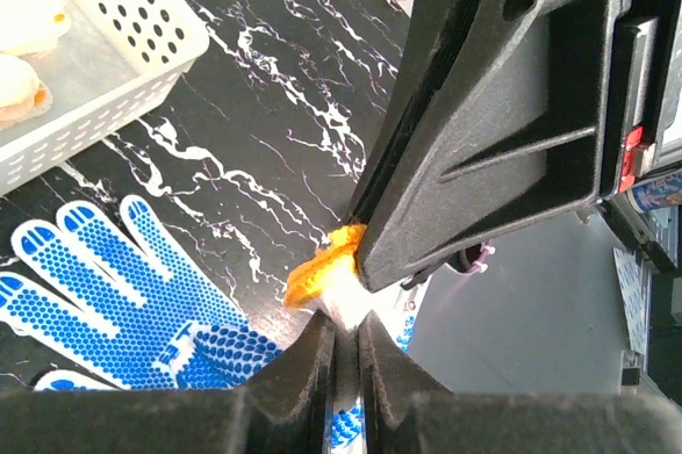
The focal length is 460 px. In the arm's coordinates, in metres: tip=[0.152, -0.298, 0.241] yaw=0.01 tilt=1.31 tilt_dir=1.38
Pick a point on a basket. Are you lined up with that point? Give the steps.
Basket: pixel (124, 51)
Where the gripper would land if lowered vertically: (160, 376)
Error right in the picture ≈ -0.069 m
Error up in the picture ≈ 0.243 m
Picture right, in the arm's axes = (cos(yaw), sin(yaw)) = (cos(0.01), sin(0.01)) = (1.000, 0.010)
Picture up, in the arm's axes = (-sin(yaw), cos(yaw)) = (-0.010, 1.000)
Move = error right × picture right + error up × picture up = -0.069 × (1.000, 0.010) + 0.243 × (-0.010, 1.000) = (-0.071, 0.242) m
Target = tip + move = (0.152, -0.298) + (-0.071, 0.242) = (0.081, -0.056) m
Length of the move = √((-0.071)² + 0.242²) = 0.252 m
Lined up (within 0.02 m)? 0.252 ≥ 0.02, so no
